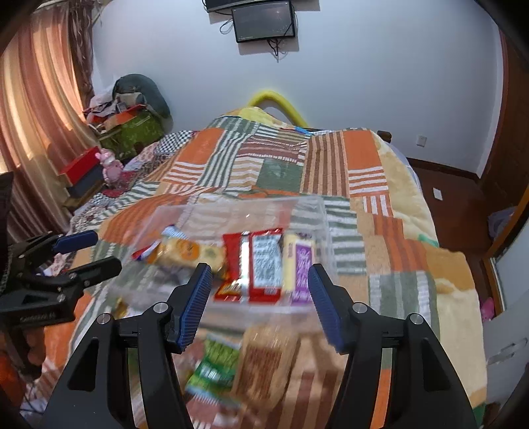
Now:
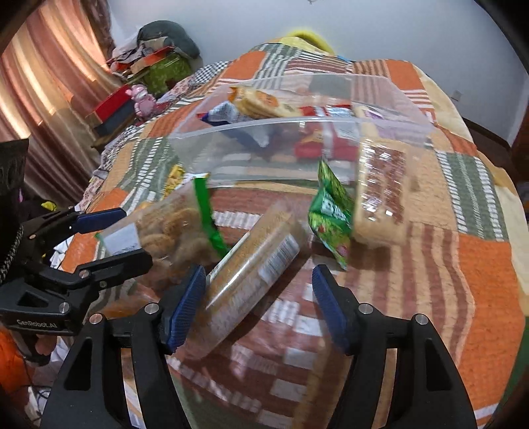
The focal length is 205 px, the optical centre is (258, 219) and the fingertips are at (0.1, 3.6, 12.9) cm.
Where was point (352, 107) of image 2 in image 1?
[283, 234]
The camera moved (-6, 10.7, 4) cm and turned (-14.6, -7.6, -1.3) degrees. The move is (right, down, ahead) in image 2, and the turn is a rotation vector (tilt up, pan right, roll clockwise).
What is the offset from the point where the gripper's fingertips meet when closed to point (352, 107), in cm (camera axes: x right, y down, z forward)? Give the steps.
Same point in image 1: (283, 234)
Lens distortion: too large to triangulate
Depth ≈ 23.6 cm
Right of the camera ≈ 13.3 cm
Down from the camera ≈ -15.9 cm
Offset = (right, down, depth) - fingertips = (13.3, -15.9, 23.6) - (0.1, 3.6, 12.9) = (13.2, -19.5, 10.7) cm
Would the fingertips close on that exact spot? no
